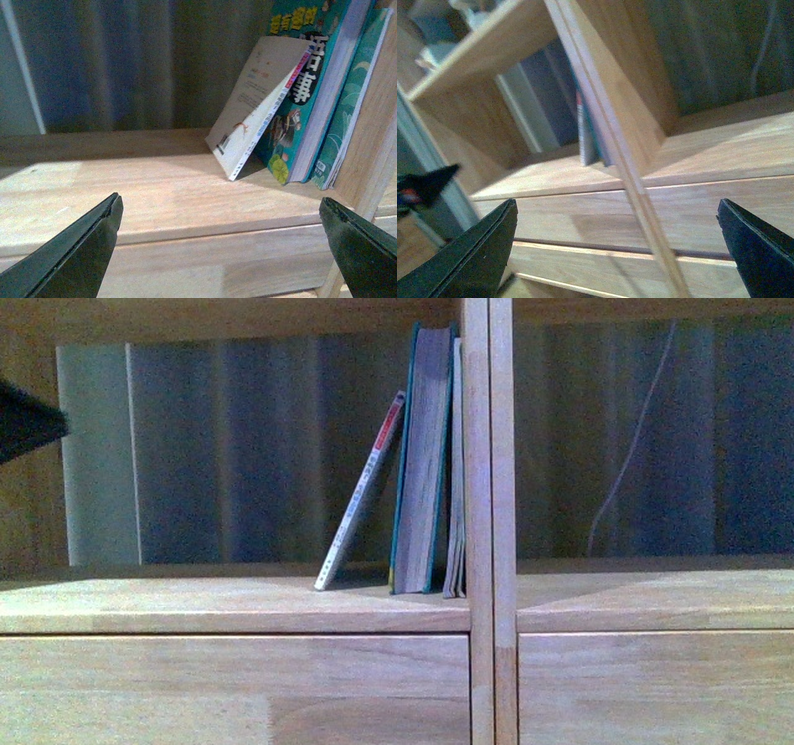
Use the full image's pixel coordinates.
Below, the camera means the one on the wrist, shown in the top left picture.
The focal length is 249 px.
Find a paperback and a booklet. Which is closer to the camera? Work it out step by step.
Paperback: pixel (248, 105), depth ≈ 37.9 cm
Booklet: pixel (354, 99), depth ≈ 29.1 cm
Depths: 29.1 < 37.9
Closer: booklet
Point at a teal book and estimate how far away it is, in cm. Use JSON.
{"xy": [306, 92], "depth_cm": 31.2}
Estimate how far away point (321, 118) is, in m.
0.315
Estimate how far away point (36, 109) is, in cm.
54.9
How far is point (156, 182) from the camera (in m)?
0.348
